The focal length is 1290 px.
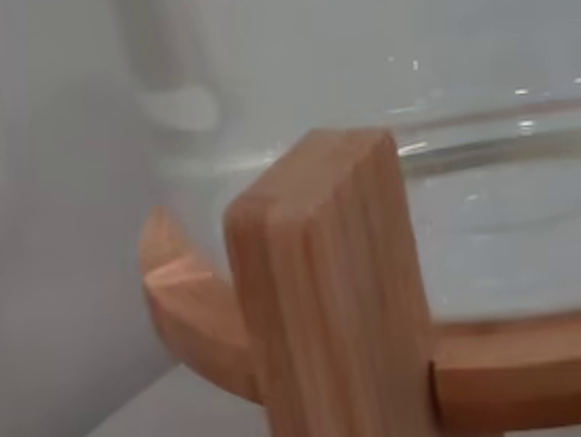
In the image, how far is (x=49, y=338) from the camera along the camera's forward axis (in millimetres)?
419

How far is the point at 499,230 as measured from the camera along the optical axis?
241mm

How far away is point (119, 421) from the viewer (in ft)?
1.374

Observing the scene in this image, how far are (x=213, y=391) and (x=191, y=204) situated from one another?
16.1 centimetres

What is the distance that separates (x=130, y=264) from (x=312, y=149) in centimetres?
25.6

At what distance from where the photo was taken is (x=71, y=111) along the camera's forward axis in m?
0.414

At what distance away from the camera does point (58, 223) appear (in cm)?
41.7

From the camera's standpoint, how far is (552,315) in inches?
8.43

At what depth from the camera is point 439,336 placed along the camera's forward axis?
0.707ft

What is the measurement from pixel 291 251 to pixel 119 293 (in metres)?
0.270

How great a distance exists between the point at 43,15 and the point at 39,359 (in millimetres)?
109

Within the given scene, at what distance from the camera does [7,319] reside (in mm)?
405

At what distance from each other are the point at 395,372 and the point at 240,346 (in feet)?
0.134

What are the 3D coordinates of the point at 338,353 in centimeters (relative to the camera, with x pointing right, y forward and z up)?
(0.7, 18.5, -1.9)

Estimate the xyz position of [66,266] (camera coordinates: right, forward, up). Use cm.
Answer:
(-7.2, 42.1, -1.5)

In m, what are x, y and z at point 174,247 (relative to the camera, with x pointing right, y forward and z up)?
(-0.024, 0.275, -0.006)

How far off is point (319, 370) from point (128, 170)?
0.857 feet

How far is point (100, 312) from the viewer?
435 mm
